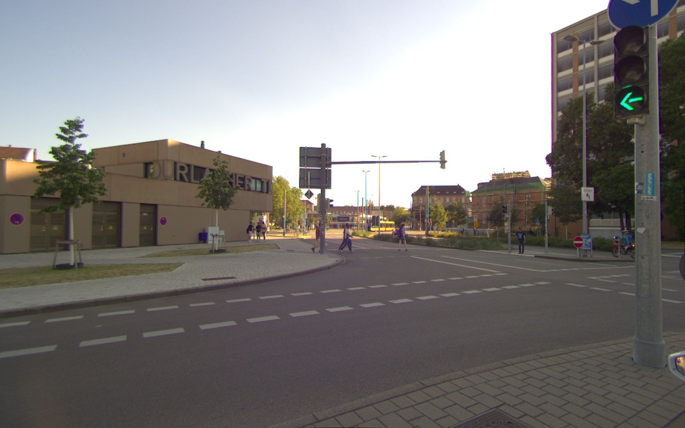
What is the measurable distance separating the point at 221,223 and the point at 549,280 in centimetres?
2700

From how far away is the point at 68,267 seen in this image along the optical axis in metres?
13.2

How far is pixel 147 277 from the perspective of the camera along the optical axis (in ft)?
31.4

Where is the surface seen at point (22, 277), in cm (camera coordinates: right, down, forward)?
(-961, 174, 1046)

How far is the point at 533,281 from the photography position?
30.1 feet

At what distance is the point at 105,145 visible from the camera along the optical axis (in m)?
28.4

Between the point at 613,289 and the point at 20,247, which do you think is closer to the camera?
the point at 613,289

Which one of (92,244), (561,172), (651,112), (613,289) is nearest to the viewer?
(651,112)

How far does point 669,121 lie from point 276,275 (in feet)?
131

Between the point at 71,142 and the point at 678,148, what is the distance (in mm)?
43579

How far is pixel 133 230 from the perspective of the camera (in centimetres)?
2347

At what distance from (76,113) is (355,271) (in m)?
12.7

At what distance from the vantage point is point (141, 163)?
87.8 feet

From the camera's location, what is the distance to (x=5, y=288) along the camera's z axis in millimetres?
7970

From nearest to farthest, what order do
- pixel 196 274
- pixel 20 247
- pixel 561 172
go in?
1. pixel 196 274
2. pixel 20 247
3. pixel 561 172

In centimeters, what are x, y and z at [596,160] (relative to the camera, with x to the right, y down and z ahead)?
(2573, -555, 3599)

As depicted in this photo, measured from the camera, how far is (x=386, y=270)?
11.4 m

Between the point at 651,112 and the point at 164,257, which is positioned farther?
the point at 164,257

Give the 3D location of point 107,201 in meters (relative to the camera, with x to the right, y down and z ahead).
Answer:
(-15.09, -0.92, 22.27)

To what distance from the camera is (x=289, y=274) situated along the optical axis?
10.8 m

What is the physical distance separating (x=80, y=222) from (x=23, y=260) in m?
5.63

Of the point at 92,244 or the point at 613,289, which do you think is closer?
the point at 613,289

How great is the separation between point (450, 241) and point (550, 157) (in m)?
19.7
